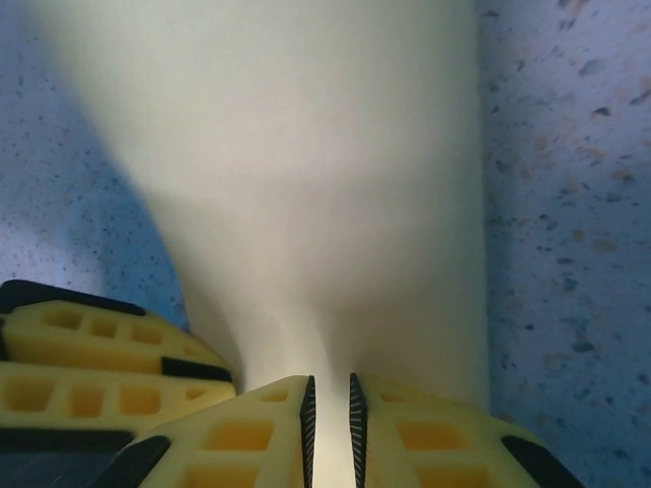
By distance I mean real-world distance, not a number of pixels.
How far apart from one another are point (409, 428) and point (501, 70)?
0.231 ft

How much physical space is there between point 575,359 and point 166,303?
12.6 cm

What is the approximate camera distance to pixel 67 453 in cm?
7.7

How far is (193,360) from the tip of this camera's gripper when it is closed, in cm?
4.9

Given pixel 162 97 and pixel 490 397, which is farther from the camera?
pixel 162 97

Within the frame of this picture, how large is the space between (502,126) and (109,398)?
0.106 m

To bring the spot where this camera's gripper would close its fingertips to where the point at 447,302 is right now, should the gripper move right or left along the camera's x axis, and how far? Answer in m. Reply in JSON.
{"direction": "right", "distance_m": 0.024}

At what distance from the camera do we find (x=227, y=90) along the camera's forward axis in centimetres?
11.3

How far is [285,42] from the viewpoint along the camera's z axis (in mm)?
101

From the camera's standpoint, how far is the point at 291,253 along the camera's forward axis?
0.105m

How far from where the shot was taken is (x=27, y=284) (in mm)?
120

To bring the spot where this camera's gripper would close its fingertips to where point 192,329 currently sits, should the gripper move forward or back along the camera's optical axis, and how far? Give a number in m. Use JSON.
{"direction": "forward", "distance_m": 0.043}

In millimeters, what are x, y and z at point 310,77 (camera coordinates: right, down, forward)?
(-4, -42, 98)

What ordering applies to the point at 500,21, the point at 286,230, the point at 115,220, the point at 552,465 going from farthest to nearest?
1. the point at 115,220
2. the point at 286,230
3. the point at 500,21
4. the point at 552,465

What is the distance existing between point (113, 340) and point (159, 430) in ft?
0.193

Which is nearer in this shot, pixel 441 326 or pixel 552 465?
pixel 552 465

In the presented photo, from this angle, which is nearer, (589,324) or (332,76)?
(589,324)

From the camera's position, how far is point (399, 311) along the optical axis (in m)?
0.088

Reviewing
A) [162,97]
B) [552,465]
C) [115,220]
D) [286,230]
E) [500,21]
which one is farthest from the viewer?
[115,220]

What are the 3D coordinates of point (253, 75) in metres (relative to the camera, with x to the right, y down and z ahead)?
(-0.020, -0.047, 0.108)

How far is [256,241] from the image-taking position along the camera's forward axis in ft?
0.368

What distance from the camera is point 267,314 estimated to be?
0.113 metres

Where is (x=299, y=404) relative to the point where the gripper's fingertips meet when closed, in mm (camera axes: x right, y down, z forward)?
(-7, -5, -18)

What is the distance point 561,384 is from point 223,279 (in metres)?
0.092

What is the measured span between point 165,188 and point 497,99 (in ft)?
0.346

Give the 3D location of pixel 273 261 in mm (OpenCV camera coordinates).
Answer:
(-15, 4, 109)

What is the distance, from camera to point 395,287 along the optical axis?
89 millimetres
